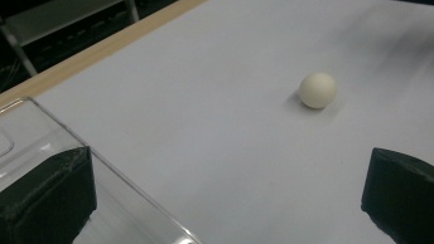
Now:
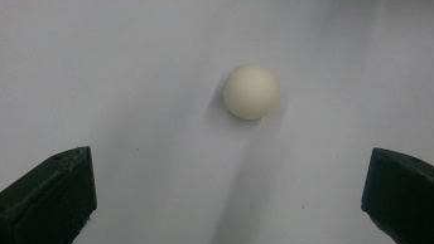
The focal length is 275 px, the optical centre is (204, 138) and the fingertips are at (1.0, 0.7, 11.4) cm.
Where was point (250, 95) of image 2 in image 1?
[317, 88]
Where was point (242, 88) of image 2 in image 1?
[312, 84]
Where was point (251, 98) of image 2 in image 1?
[318, 89]
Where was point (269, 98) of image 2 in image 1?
[330, 92]
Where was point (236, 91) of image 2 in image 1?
[308, 86]
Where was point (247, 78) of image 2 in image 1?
[316, 77]
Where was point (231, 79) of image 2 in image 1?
[305, 80]
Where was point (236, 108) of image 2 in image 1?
[306, 98]
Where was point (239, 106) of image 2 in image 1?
[308, 95]
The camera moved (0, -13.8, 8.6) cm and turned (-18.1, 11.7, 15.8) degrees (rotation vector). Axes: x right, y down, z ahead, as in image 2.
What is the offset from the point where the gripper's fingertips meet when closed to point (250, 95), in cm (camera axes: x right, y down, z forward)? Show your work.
Same point in image 1: (317, 88)
Lens distortion: small
Corrected for the turn = (317, 88) rotated by (18.1, -11.7, -15.8) degrees = (235, -29)
Parallax in y = -29 - 95 = -124 px
Pixels from centre = -29 - 138 = -167 px
Depth = (focal length · move down - pixels from centre · move ahead) / parallax = (275 · (-13.8) - (-167) · 8.6) / (-124) = (-3795 - (-1436.2)) / (-124) = -2358.8 / (-124) = 19.0 cm
Right of the camera = (x - centre x) · depth / focal length = (250 - 204) · 19.0 / 275 = 3.2 cm
Down from the camera = (y - centre y) · depth / focal length = (95 - 138) · 19.0 / 275 = -3.0 cm
Offset = (right, down, depth) - fingertips = (3.2, -3.0, 19.0) - (1.0, 0.7, 11.4) = (2.2, -3.7, 7.6) cm
Between the fingers? no
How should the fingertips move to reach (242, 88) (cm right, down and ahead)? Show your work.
Same point in image 1: (312, 84)
Lens distortion: small
Corrected for the turn = (312, 84) rotated by (18.1, -11.7, -15.8) degrees = (229, -32)
Parallax in y = -32 - 88 = -120 px
Pixels from centre = -32 - 138 = -170 px
Depth = (focal length · move down - pixels from centre · move ahead) / parallax = (275 · (-13.8) - (-170) · 8.6) / (-120) = (-3795 - (-1462)) / (-120) = -2333 / (-120) = 19.4 cm
Right of the camera = (x - centre x) · depth / focal length = (242 - 204) · 19.4 / 275 = 2.7 cm
Down from the camera = (y - centre y) · depth / focal length = (88 - 138) · 19.4 / 275 = -3.5 cm
Offset = (right, down, depth) - fingertips = (2.7, -3.5, 19.4) - (1.0, 0.7, 11.4) = (1.7, -4.2, 8.0) cm
Between the fingers? no
